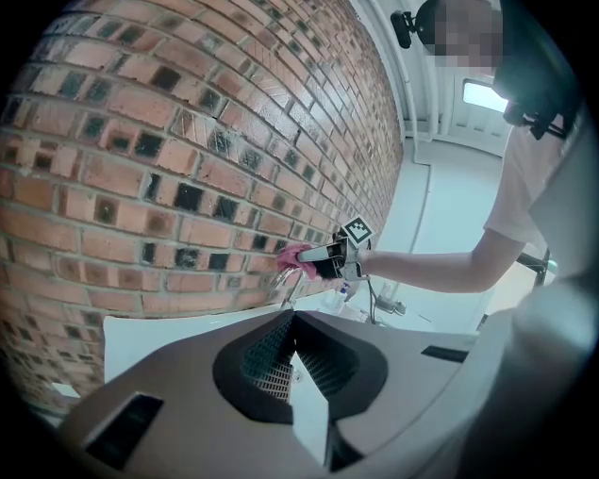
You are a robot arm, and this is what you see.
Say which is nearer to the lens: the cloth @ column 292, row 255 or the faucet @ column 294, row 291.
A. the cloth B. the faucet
A.
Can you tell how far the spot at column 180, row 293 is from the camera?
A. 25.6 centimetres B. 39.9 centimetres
A.
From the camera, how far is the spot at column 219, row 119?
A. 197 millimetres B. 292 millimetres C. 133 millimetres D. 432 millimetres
A.
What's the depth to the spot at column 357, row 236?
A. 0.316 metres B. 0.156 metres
A.
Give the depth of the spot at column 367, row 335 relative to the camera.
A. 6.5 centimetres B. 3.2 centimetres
A.
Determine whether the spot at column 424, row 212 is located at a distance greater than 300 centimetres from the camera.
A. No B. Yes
A.
